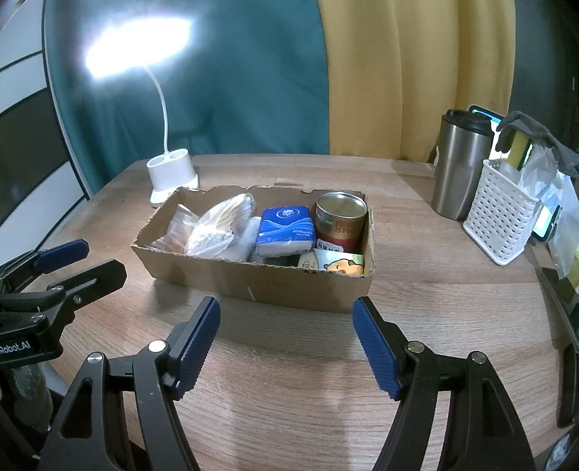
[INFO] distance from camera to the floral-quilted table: Not in frame
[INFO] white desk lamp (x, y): (172, 175)
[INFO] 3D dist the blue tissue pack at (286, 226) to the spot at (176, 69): 48 cm
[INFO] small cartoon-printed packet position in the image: (343, 264)
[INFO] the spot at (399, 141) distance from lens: 44 cm
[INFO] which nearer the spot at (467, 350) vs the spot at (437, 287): The spot at (467, 350)
